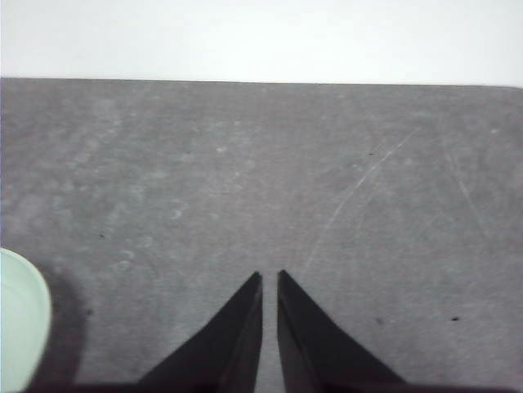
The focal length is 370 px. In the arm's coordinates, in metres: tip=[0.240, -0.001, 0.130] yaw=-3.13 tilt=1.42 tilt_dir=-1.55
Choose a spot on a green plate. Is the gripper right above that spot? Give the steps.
Green plate: pixel (20, 320)
Spot straight below the gripper: below the picture
Gap right in the picture ≈ -0.167 m
Gap up in the picture ≈ 0.078 m
Picture right, in the arm's axes = (cos(yaw), sin(yaw)) = (cos(-3.13), sin(-3.13)) = (-1.000, -0.012)
Picture up, in the arm's axes = (-sin(yaw), cos(yaw)) = (0.012, -1.000)
Move = gap right × picture right + gap up × picture up = -0.167 × (-1.000, -0.012) + 0.078 × (0.012, -1.000) = (0.168, -0.076) m
Goal = tip + move = (0.240, -0.001) + (0.168, -0.076) = (0.408, -0.077) m
Length of the move = √(0.168² + (-0.076)²) = 0.184 m
Lined up (within 0.02 m)? 0.184 ≥ 0.02, so no
